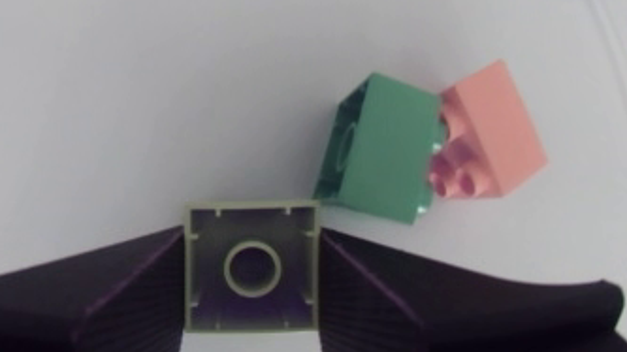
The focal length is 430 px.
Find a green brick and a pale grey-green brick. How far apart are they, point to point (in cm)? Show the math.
Green brick: at (379, 145), depth ≈ 9.4 cm
Pale grey-green brick: at (249, 268), depth ≈ 9.2 cm
Difference across the image ≈ 4.0 cm
Depth difference = 9.4 - 9.2 = 0.2 cm
Total distance = sqrt(difference across the image^2 + depth difference^2) = sqrt(4.0^2 + 0.2^2) = 4.0 cm
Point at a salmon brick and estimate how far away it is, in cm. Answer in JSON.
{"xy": [490, 130], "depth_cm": 9.6}
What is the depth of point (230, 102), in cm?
12.3
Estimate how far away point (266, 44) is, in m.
0.127
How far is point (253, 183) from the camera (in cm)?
12.0
